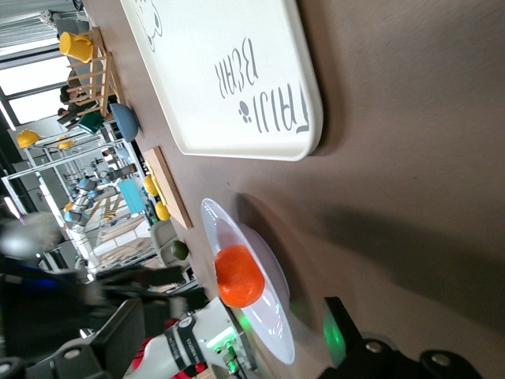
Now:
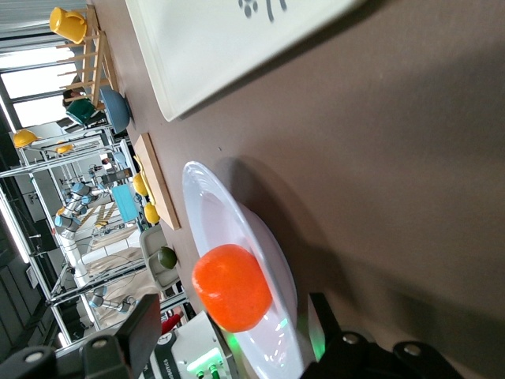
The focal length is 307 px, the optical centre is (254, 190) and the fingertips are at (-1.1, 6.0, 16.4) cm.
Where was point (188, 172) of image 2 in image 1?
[205, 206]
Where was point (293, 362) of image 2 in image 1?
[287, 334]
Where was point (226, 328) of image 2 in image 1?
[236, 307]
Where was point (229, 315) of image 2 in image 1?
[239, 296]
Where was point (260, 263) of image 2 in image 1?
[258, 265]
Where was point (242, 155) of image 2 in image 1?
[245, 193]
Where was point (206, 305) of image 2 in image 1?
[221, 291]
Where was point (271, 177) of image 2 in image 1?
[266, 211]
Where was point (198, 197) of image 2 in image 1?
[213, 221]
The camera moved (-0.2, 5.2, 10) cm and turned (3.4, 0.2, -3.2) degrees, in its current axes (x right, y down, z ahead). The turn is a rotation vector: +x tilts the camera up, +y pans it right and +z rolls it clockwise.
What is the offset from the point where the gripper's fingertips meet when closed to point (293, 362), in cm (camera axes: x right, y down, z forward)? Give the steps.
Same point in image 1: (287, 334)
Lens distortion: small
Without the rotation = (287, 334) rotated by (-3.4, -0.2, 3.2) degrees = (278, 358)
Shift in x = 278 - 293 = -15 px
Pixels from centre = 278 - 254 = 24 px
Depth = (focal length · move right - pixels from centre · move ahead) / shift = (307 · (-0.2) - 24 · 10) / (-15) = (-61.4 - 240) / (-15) = -301.4 / (-15) = 20.1 cm
Right of the camera = (x - centre x) · depth / focal length = (293 - 254) · 20.1 / 307 = 2.6 cm
Down from the camera = (y - centre y) · depth / focal length = (362 - 190) · 20.1 / 307 = 11.3 cm
From the fingertips = (right, down, depth) - fingertips = (2.6, 11.3, 20.1) - (-1.1, 6.0, 16.4) = (3.7, 5.3, 3.7) cm
Would the fingertips close on that exact spot? no
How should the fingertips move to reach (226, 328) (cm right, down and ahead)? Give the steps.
Same point in image 1: (236, 307)
Lens distortion: small
Without the rotation = (236, 307) rotated by (-3.4, -0.2, 3.2) degrees = (227, 327)
Shift in x = 227 - 226 = 1 px, too small to triangulate
Depth ≈ 22.6 cm
Right of the camera = (x - centre x) · depth / focal length = (226 - 254) · 22.6 / 307 = -2.1 cm
Down from the camera = (y - centre y) · depth / focal length = (328 - 190) · 22.6 / 307 = 10.2 cm
From the fingertips = (right, down, depth) - fingertips = (-2.1, 10.2, 22.6) - (-1.1, 6.0, 16.4) = (-1.0, 4.2, 6.2) cm
Would the fingertips close on that exact spot? no
